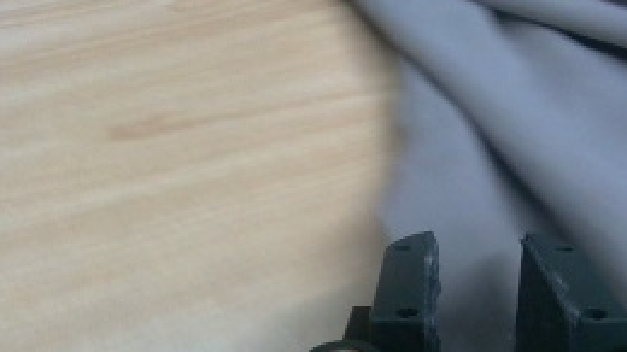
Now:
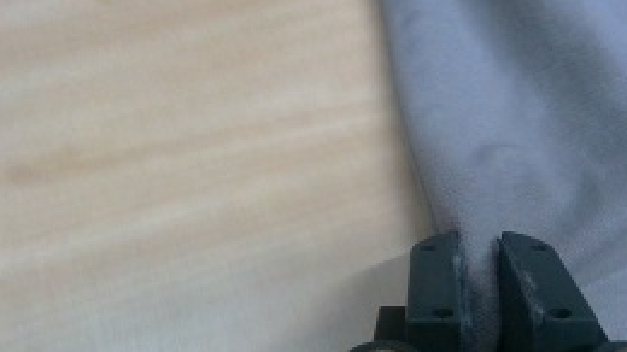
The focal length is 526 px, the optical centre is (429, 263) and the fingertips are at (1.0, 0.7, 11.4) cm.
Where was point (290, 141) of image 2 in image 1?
[324, 114]
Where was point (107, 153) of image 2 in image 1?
[184, 119]
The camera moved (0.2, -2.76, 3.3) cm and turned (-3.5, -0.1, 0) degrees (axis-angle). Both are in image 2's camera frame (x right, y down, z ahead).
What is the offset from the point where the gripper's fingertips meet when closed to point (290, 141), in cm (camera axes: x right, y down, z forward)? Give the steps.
Match in image 1: (324, 114)
Lens distortion: small
Without the rotation = (324, 114) rotated by (3.5, 0.1, 0) degrees = (323, 79)
Parallax in y = 79 - 141 = -62 px
Pixels from centre = 79 - 263 = -184 px
Depth = (focal length * move down - pixels from centre * move ahead) / parallax = (526 * (-2.76) - (-184) * 3.3) / (-62) = (-1451.76 - (-607.2)) / (-62) = -844.56 / (-62) = 13.6 cm
Right of the camera = (x - centre x) * depth / focal length = (290 - 429) * 13.6 / 526 = -3.6 cm
Down from the camera = (y - centre y) * depth / focal length = (141 - 263) * 13.6 / 526 = -3.2 cm
Offset = (right, down, depth) - fingertips = (-3.6, -3.2, 13.6) - (1.0, 0.7, 11.4) = (-4.6, -3.9, 2.2) cm
Between the fingers? no
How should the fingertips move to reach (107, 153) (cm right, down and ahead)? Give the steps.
Match in image 1: (184, 119)
Lens distortion: small
Without the rotation = (184, 119) rotated by (3.5, 0.1, 0) degrees = (180, 84)
Parallax in x = 180 - 107 = 73 px
Pixels from centre = 180 - 429 = -249 px
Depth = (focal length * move right - pixels from centre * move ahead) / parallax = (526 * 0.2 - (-249) * 3.3) / 73 = (105.2 - (-821.7)) / 73 = 926.9 / 73 = 12.7 cm
Right of the camera = (x - centre x) * depth / focal length = (107 - 429) * 12.7 / 526 = -7.8 cm
Down from the camera = (y - centre y) * depth / focal length = (153 - 263) * 12.7 / 526 = -2.7 cm
Offset = (right, down, depth) - fingertips = (-7.8, -2.7, 12.7) - (1.0, 0.7, 11.4) = (-8.8, -3.4, 1.3) cm
Between the fingers? no
